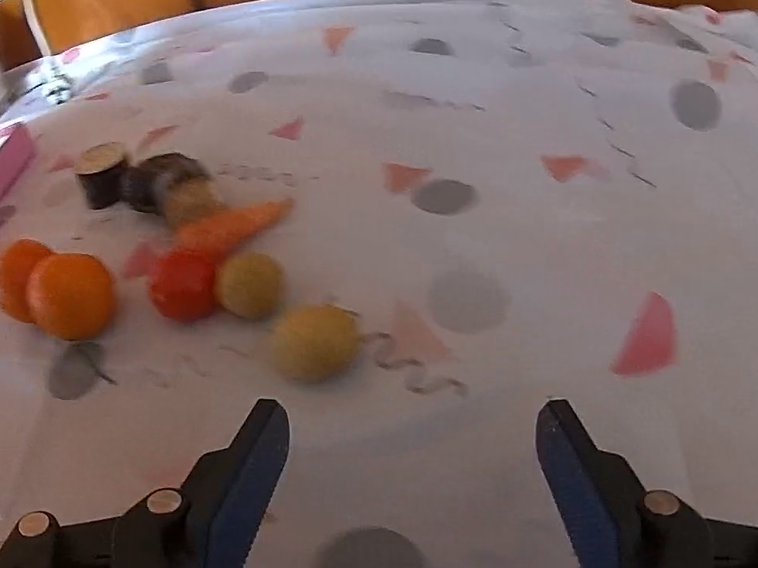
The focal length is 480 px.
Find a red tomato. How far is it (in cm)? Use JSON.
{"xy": [182, 282], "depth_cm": 16.8}
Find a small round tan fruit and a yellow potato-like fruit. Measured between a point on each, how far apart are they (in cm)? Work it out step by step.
Small round tan fruit: at (251, 278), depth: about 16.6 cm
Yellow potato-like fruit: at (315, 341), depth: about 14.7 cm
Difference in the image plane: about 3.4 cm
Depth difference = 16.6 - 14.7 = 1.9 cm
Straight-line distance = sqrt(difference in the image plane^2 + depth difference^2) = sqrt(3.4^2 + 1.9^2) = 3.9 cm
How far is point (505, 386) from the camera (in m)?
0.150
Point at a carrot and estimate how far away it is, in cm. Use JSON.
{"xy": [234, 226], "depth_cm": 20.0}
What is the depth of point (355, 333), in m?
0.155
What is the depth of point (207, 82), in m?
0.328
